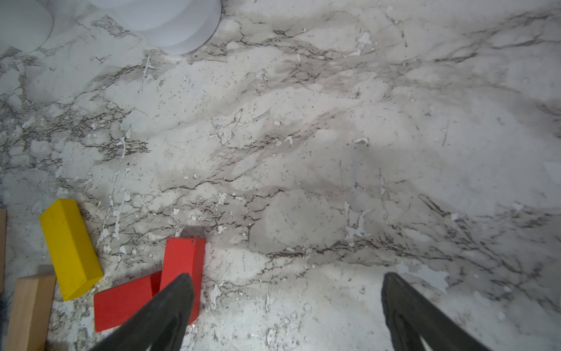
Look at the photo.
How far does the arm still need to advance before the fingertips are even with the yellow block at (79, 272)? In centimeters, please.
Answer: Close to 6.0 centimeters.
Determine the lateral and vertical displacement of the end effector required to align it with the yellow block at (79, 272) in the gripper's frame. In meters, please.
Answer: Go 0.188 meters to the left and 0.068 meters down.
